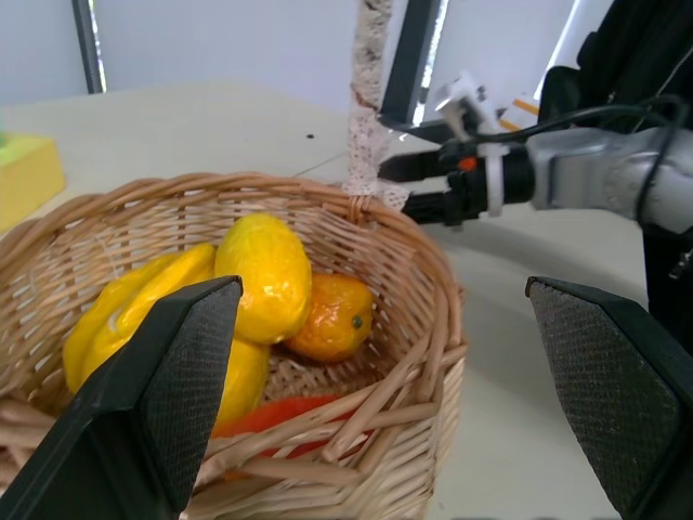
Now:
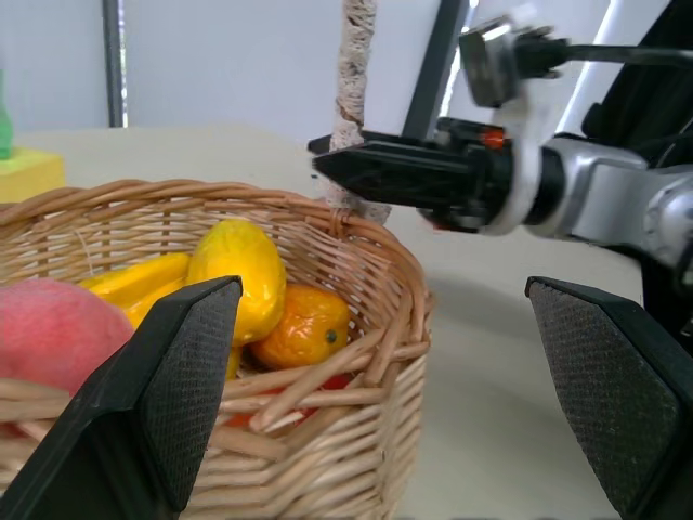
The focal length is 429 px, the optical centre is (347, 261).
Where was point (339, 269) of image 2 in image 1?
[358, 253]
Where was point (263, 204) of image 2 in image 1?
[278, 191]
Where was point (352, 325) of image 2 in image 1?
[374, 307]
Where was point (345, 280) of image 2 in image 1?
[365, 263]
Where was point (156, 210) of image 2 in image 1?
[171, 206]
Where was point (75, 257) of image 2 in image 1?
[98, 261]
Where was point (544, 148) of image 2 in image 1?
moved
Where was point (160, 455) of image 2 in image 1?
on the gripper
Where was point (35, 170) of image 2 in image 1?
[30, 159]
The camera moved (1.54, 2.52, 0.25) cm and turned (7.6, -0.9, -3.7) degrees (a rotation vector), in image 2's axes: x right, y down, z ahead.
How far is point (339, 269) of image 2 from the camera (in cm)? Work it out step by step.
In image 1: (358, 253)
Lens distortion: small
Without the rotation = (358, 253) rotated by (-7.6, 0.9, 3.7) degrees = (363, 311)
Disparity in y = 311 - 269 = 42 px
Pixels from centre = 311 - 261 = 50 px
Depth = (focal length * move down - pixels from centre * move ahead) / disparity = (429 * 2.52 - 50 * 0.25) / 42 = (1081.08 - 12.5) / 42 = 1068.58 / 42 = 25.4 cm
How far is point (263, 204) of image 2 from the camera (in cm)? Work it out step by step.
In image 1: (278, 191)
Lens distortion: small
Without the rotation = (278, 191) rotated by (-7.6, 0.9, 3.7) degrees = (289, 245)
Disparity in y = 245 - 204 = 41 px
Pixels from centre = 245 - 261 = -16 px
Depth = (focal length * move down - pixels from centre * move ahead) / disparity = (429 * 2.52 - (-16) * 0.25) / 41 = (1081.08 - (-4)) / 41 = 1085.08 / 41 = 26.5 cm
